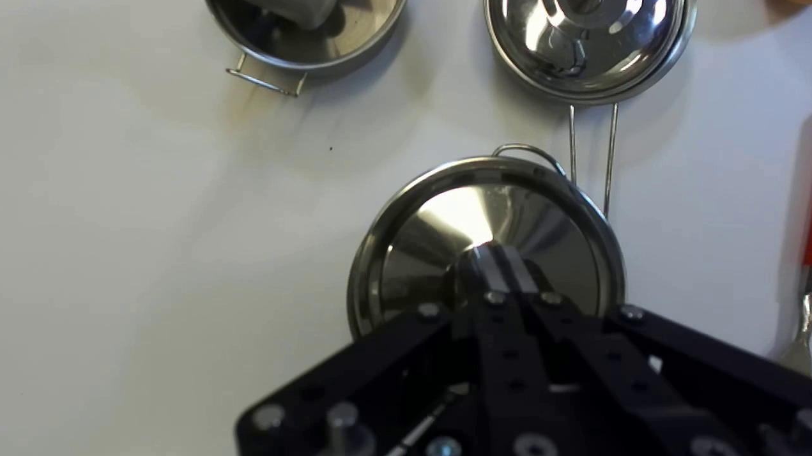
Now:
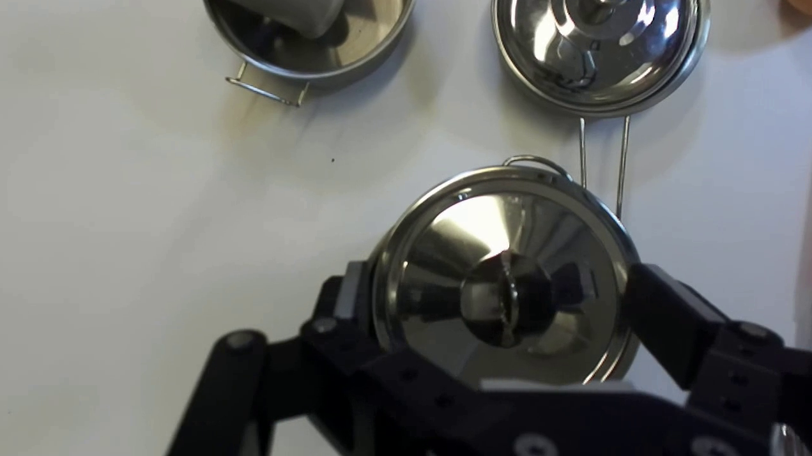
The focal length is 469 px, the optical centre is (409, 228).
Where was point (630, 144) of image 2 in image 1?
[619, 130]
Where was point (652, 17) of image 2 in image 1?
[640, 6]
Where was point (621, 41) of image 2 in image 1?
[610, 30]
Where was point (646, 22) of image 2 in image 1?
[634, 11]
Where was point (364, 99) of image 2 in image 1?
[361, 89]
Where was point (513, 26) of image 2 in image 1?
[505, 16]
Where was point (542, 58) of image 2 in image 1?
[533, 48]
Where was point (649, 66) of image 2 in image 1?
[638, 53]
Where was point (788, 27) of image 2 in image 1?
[774, 14]
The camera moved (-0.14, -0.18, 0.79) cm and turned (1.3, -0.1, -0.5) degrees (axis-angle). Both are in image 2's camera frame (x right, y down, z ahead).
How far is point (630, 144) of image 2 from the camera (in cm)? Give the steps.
Match in image 1: (619, 130)
Lens distortion: small
With the camera's turn undone = (619, 130) rotated by (-1.3, 0.1, 0.5) degrees = (620, 143)
Disparity in x = 620 − 630 = -10 px
Pixels from centre = 620 − 409 = 211 px
Depth = (focal length × move right − pixels from centre × move ahead) ÷ disparity = (469 × (-0.14) − 211 × 0.79) ÷ (-10) = (-65.66 − 166.69) ÷ (-10) = -232.35 ÷ (-10) = 23.2 cm
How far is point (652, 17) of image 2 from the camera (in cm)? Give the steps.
Match in image 1: (640, 6)
Lens distortion: small
With the camera's turn undone = (640, 6) rotated by (-1.3, 0.1, 0.5) degrees = (640, 21)
Disparity in x = 640 − 652 = -12 px
Pixels from centre = 640 − 409 = 231 px
Depth = (focal length × move right − pixels from centre × move ahead) ÷ disparity = (469 × (-0.14) − 231 × 0.79) ÷ (-12) = (-65.66 − 182.49) ÷ (-12) = -248.15 ÷ (-12) = 20.7 cm
